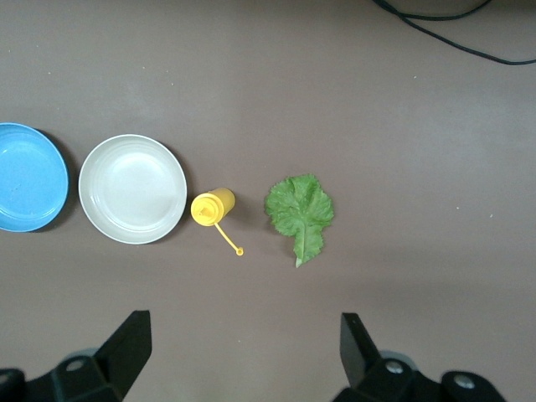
1. If the robot grabbed the green lettuce leaf when it meant to grab the yellow squeeze bottle at <211, 205>, did it err to the left or right?
right
2. If the image were rotated 90 degrees counterclockwise, would the yellow squeeze bottle at <211, 205> be above or below the green lettuce leaf?
below
